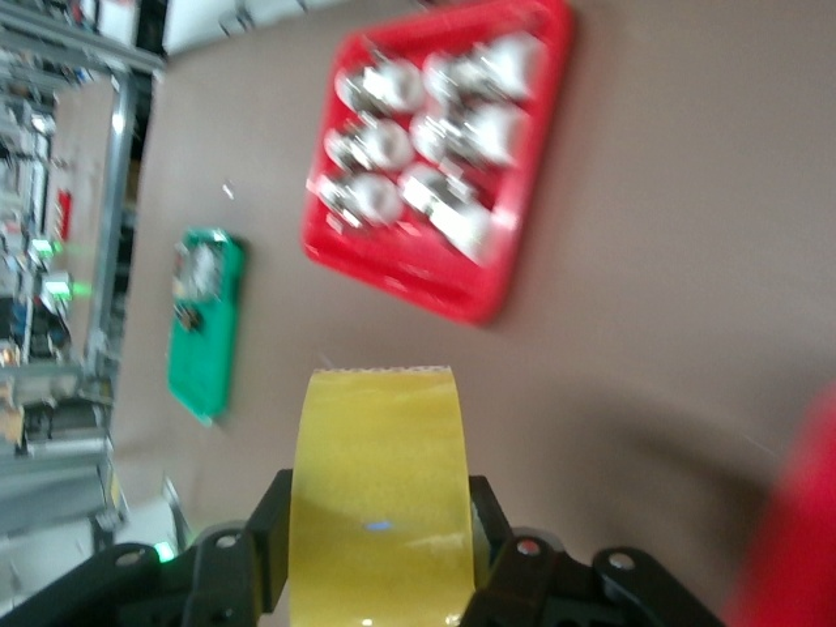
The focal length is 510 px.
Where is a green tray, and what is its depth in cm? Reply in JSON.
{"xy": [210, 257], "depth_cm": 86.1}
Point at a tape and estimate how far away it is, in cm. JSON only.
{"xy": [382, 536], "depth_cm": 13.0}
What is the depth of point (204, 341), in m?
0.893
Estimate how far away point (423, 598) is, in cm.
12.6
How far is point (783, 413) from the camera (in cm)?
26.3
